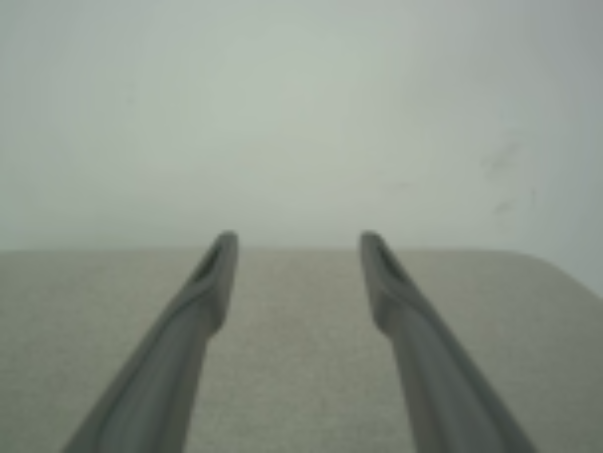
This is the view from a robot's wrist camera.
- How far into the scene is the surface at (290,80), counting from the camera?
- Roughly 57.1 cm.
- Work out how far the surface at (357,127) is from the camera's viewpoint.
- Roughly 59.2 cm.
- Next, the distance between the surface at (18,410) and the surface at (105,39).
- Roughly 62.8 cm.
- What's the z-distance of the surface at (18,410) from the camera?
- Roughly 24.2 cm.
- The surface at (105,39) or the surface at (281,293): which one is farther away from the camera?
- The surface at (105,39).
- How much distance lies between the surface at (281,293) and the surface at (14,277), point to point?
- Roughly 42.5 cm.
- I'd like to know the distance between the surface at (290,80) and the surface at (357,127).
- Roughly 15.5 cm.
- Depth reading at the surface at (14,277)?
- Roughly 45.3 cm.
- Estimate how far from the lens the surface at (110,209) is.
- Roughly 70.7 cm.
